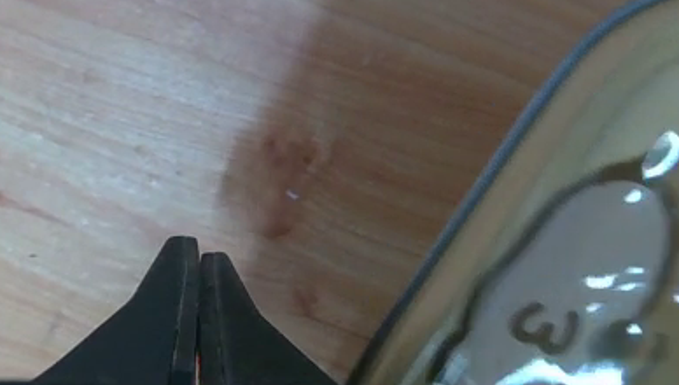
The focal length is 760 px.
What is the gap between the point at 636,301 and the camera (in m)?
0.15

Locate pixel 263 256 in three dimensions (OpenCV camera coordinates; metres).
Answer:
(-0.018, 0.014, 0.171)

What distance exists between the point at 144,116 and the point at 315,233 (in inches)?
1.79

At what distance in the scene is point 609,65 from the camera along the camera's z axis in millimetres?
143

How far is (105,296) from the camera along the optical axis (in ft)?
0.58

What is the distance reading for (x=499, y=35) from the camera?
0.15m

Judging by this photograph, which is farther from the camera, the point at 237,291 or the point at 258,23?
the point at 258,23

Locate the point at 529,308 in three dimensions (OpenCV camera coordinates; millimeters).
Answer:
(36, 23, 157)

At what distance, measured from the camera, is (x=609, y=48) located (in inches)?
5.67

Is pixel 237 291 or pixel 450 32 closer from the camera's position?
pixel 237 291

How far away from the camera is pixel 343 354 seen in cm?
18.0

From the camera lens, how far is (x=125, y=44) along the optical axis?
15.3 cm

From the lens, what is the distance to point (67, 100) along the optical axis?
0.16 metres

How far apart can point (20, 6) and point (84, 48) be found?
17 mm

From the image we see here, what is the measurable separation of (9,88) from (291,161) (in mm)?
65

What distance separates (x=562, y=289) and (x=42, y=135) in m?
0.11

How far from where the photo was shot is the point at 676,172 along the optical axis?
0.475ft

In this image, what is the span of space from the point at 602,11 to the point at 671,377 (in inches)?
2.75

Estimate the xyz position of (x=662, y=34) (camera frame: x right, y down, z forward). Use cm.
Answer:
(5.4, -2.7, 14.0)

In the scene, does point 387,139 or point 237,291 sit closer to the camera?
point 237,291

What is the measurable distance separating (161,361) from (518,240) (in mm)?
87
